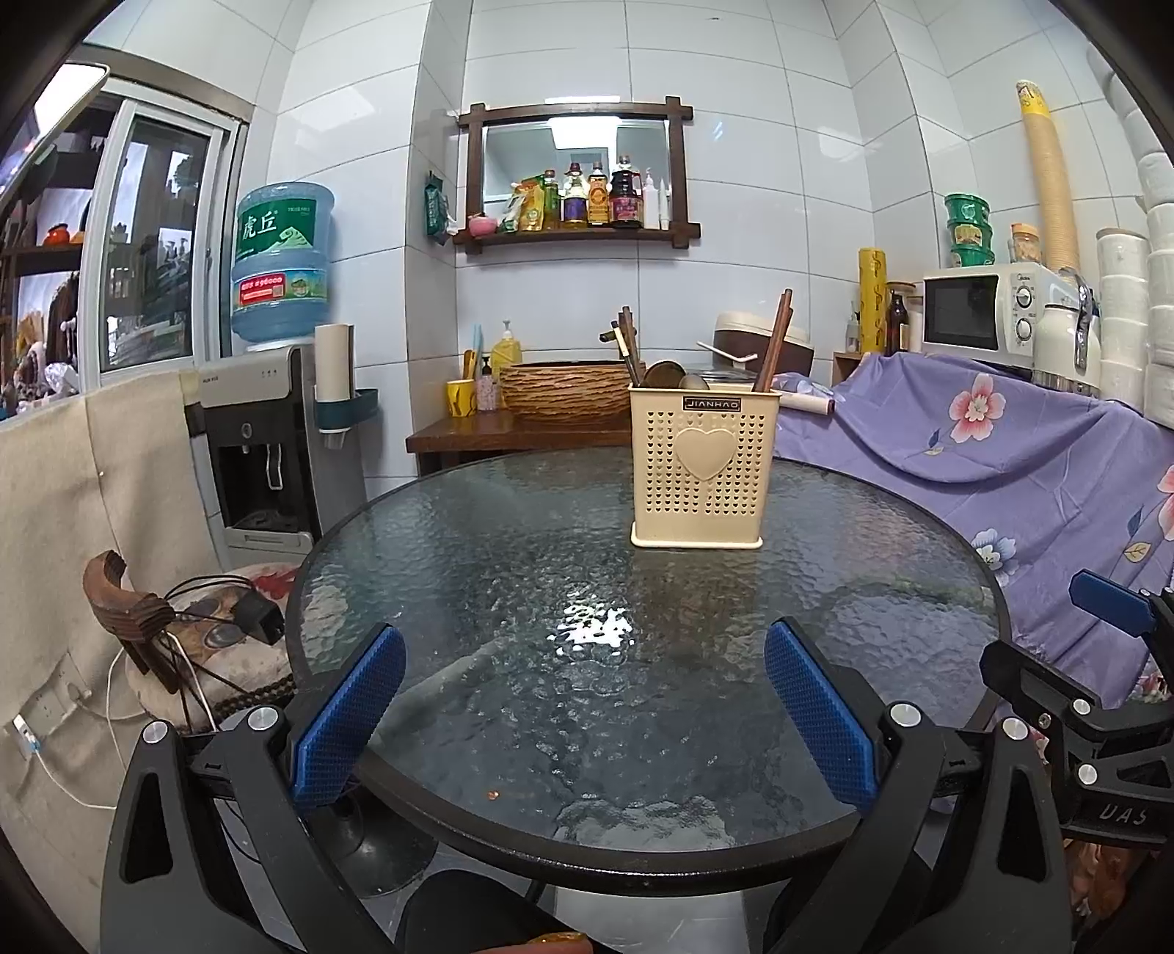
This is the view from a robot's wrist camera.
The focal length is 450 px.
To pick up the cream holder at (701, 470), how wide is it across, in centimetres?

Close to 13.0 centimetres.

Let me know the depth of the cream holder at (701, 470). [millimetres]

410 millimetres.

